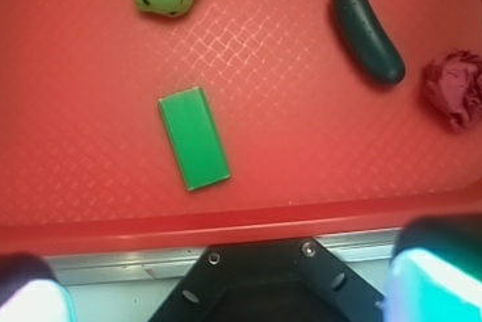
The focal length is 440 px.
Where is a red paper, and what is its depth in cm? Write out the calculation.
Position in the image: (465, 86)
Opposite edges: (464, 129), (468, 51)
Span in pixels = sqrt((468 - 464)^2 + (129 - 51)^2) = 78 px
Real span ≈ 5.2 cm
Distance = focal length * real span / span in pixels = 440 * 5.2 / 78 = 29.3 cm
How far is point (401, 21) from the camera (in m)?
0.306
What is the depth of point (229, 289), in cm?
26.9
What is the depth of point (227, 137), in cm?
29.7
